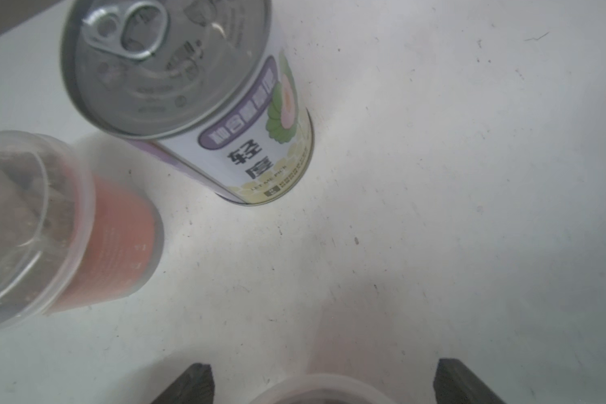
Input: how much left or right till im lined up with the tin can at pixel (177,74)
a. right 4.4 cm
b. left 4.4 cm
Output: b
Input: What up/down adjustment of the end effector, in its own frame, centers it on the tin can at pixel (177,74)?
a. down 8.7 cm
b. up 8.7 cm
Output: b
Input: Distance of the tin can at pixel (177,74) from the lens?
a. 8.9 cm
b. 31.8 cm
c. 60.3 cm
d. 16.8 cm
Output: a
